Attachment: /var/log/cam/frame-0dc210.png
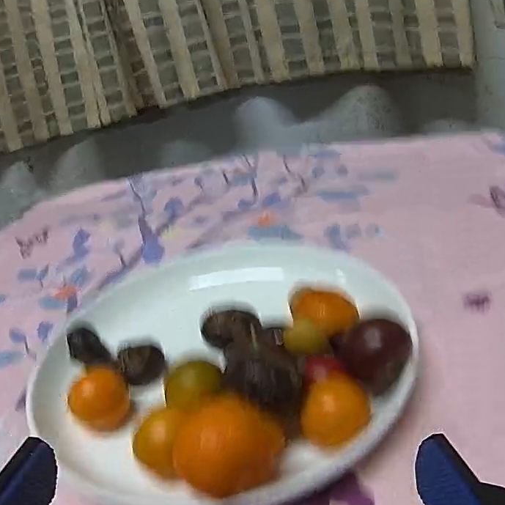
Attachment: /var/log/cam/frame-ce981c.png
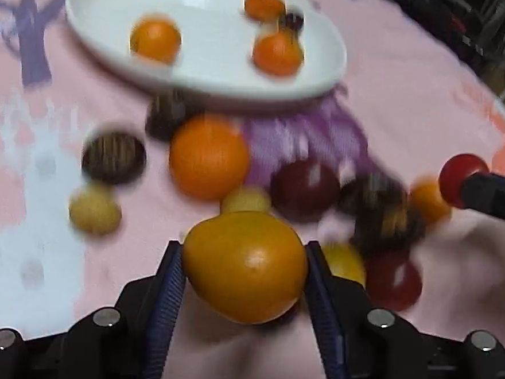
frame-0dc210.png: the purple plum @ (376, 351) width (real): 4 cm.
